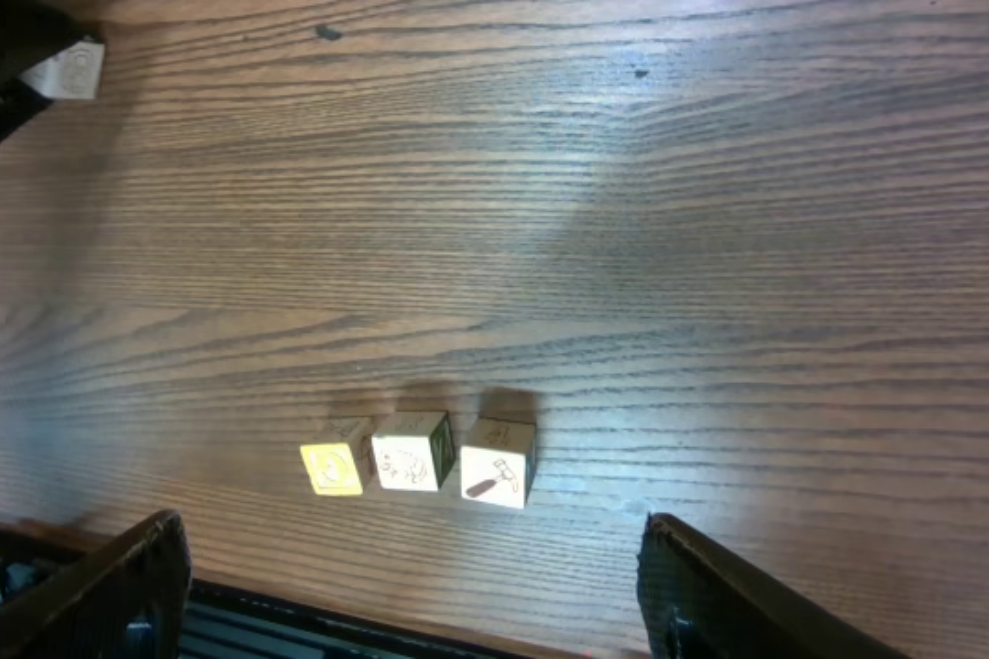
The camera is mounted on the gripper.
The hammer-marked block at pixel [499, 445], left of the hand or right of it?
right
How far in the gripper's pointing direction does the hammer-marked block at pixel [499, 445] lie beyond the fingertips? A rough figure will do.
roughly 15cm
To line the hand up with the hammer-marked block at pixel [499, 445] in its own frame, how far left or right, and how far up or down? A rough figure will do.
4cm right, 9cm down
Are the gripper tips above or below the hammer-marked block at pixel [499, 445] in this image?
below
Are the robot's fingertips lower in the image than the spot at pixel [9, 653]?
no
